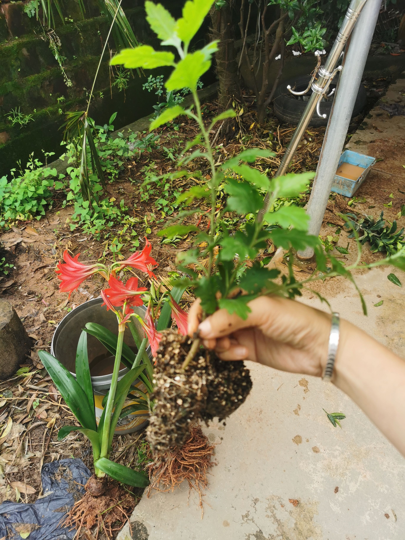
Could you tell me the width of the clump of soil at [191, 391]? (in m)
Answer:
around 0.107 metres
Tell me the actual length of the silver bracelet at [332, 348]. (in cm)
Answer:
around 7.1 centimetres
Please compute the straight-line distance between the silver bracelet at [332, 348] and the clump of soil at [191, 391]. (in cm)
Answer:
around 15.3 centimetres
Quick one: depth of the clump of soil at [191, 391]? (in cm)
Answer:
around 42.8 centimetres
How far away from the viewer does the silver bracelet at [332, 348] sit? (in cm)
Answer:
around 46.4 centimetres
